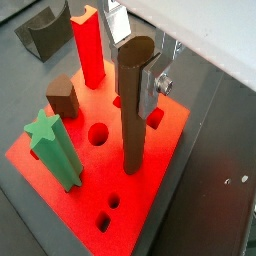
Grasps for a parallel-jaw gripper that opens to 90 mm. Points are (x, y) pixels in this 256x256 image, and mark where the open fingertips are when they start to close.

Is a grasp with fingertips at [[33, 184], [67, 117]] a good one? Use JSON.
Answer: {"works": true}

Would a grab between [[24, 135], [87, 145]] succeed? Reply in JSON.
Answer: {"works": true}

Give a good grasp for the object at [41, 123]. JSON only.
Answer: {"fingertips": [[31, 169], [75, 126]]}

